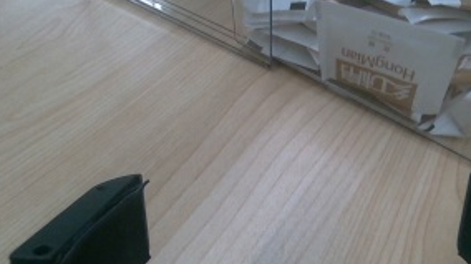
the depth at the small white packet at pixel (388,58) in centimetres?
It's 17 centimetres away.
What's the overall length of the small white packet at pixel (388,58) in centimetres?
close to 6 centimetres
